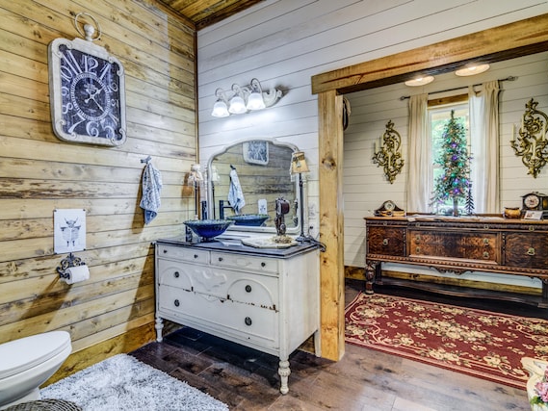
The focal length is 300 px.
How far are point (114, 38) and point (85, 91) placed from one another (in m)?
0.56

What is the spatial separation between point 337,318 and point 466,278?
7.75ft

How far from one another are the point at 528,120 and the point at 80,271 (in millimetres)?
4509

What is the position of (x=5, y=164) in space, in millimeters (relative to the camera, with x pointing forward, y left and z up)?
(1760, 1627, 251)

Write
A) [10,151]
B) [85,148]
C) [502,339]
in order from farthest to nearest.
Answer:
[502,339] → [85,148] → [10,151]

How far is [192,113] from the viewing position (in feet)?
9.84

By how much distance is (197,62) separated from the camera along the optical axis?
3033mm

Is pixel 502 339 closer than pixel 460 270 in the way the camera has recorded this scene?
Yes

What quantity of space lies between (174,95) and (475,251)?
3.41m

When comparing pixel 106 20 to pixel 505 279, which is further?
pixel 505 279

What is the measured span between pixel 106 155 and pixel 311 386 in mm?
2218

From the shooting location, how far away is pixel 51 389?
1899 millimetres

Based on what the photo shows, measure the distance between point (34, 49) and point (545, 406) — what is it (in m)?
3.19

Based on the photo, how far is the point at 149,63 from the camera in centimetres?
261

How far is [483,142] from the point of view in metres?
3.60

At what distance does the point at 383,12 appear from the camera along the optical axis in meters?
2.11

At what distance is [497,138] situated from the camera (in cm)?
355

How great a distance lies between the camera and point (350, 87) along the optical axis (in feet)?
7.34

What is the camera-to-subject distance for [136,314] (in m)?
2.52

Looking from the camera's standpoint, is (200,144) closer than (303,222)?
No

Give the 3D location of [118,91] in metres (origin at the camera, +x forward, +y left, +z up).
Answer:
(2.33, 1.22, 0.89)

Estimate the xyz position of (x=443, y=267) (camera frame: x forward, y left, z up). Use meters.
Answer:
(3.39, -1.83, -0.67)

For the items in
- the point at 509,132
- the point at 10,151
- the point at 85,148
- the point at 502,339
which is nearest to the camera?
the point at 10,151
